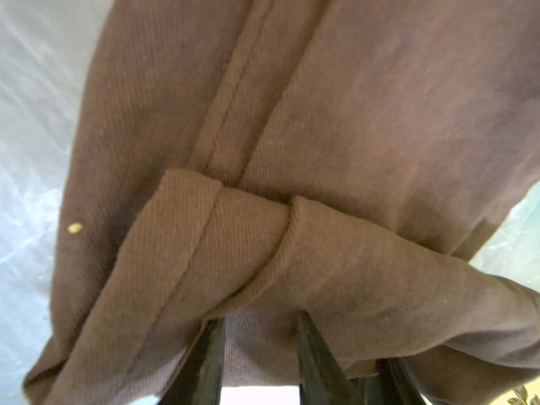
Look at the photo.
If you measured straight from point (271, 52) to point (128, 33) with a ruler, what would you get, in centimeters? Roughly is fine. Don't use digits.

four centimetres

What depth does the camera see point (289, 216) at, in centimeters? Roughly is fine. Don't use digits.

eight centimetres

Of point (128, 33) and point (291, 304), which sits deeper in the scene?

point (291, 304)

